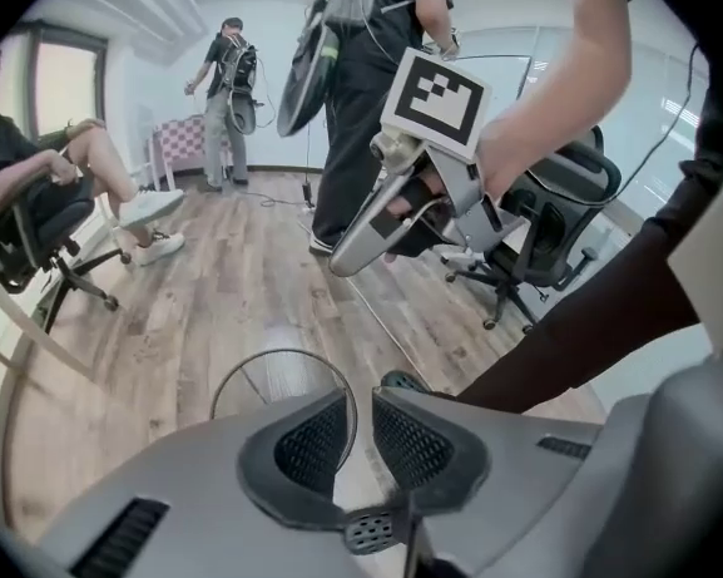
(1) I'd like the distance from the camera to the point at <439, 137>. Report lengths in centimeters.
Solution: Approx. 9.8cm.
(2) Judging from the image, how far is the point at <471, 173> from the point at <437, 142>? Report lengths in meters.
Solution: Approx. 0.031m.
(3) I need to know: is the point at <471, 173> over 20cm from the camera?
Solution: Nope.
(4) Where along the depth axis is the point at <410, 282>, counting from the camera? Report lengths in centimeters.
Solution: Approx. 106.1cm.
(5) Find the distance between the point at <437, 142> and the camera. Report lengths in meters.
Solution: Approx. 0.099m.
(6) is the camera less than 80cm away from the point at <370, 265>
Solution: Nope.
